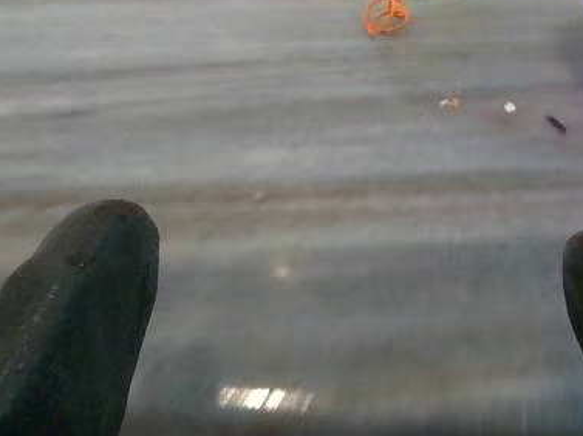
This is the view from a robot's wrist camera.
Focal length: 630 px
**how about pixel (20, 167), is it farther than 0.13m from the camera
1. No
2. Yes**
2

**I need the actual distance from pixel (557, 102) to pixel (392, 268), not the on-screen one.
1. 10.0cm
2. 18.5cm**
1

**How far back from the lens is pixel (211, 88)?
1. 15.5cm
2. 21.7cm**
2

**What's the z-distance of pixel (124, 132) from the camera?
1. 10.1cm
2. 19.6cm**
2

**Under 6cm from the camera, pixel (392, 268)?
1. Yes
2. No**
2

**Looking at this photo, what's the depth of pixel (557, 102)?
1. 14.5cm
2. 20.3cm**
2

